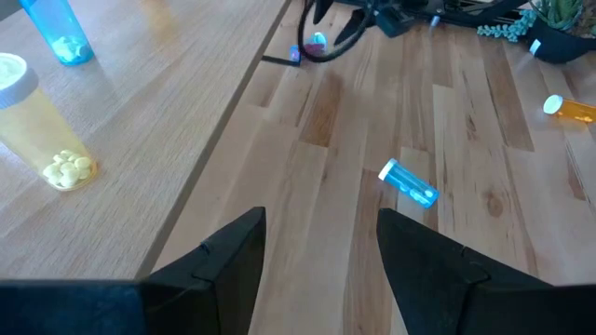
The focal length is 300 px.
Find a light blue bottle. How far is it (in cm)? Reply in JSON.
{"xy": [394, 175], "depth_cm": 33.2}
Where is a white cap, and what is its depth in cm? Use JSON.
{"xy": [20, 80], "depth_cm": 10.7}
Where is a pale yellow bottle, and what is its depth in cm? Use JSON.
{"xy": [38, 135], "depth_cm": 12.2}
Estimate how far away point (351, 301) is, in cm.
26.6
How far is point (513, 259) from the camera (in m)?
0.302
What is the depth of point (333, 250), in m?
0.293
